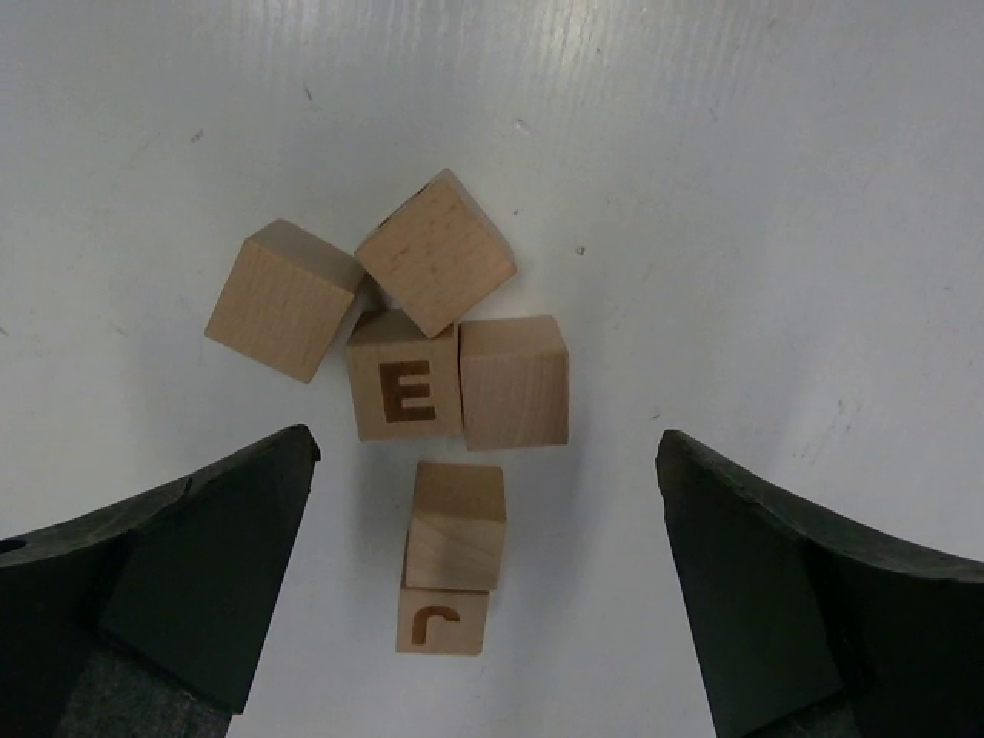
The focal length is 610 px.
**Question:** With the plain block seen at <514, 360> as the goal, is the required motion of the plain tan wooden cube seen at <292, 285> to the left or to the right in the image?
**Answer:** right

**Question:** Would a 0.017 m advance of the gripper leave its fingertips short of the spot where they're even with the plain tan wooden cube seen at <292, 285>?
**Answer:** yes

